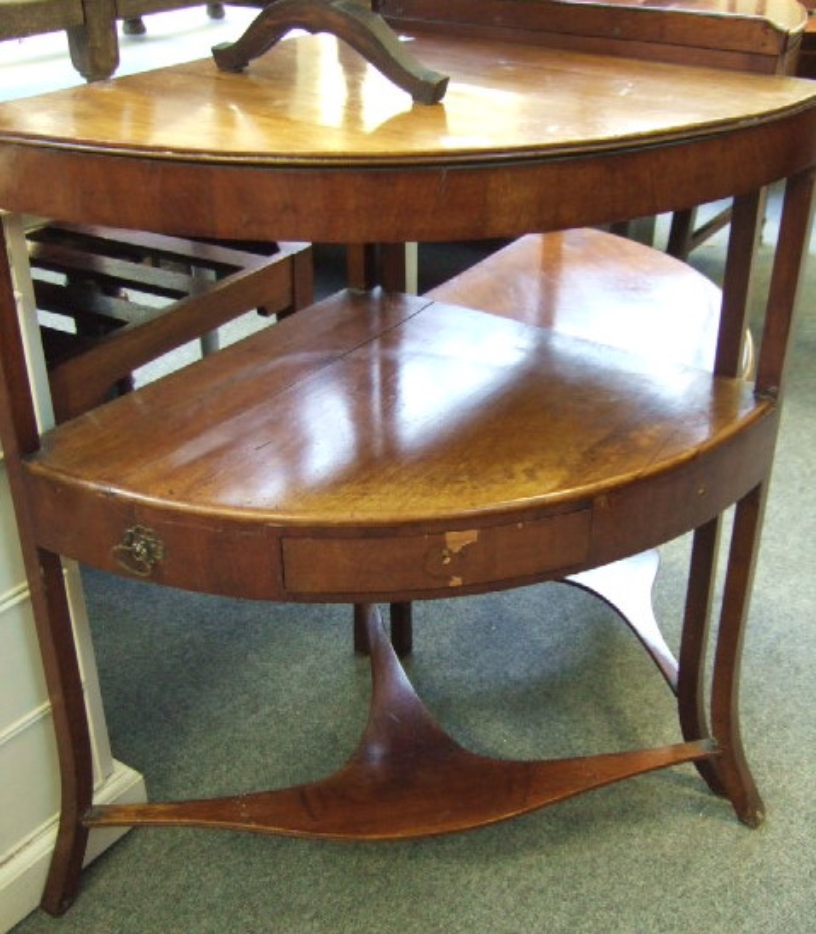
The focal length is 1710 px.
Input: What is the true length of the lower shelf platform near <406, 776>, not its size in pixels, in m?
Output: 0.58 m
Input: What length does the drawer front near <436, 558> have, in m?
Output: 0.23 m
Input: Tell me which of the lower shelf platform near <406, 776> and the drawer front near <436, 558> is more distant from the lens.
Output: The lower shelf platform
